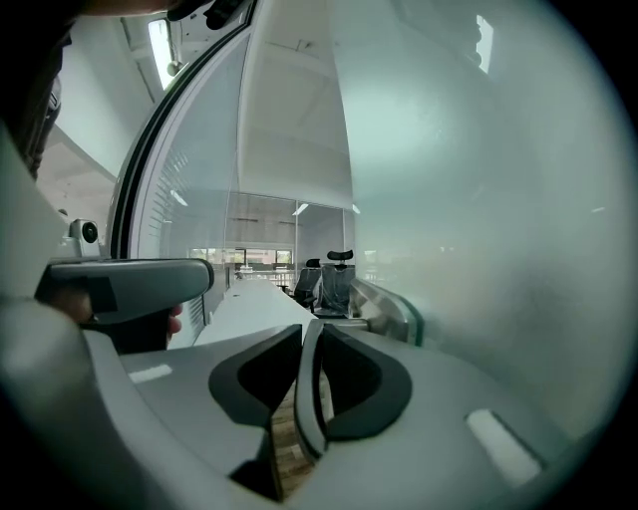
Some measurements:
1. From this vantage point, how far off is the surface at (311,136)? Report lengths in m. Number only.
2.84
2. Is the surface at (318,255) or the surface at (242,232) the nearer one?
surface at (242,232)
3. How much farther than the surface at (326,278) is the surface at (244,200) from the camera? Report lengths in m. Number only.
0.93
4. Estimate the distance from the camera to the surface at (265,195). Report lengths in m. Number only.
2.98
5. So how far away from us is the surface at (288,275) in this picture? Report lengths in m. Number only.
3.25
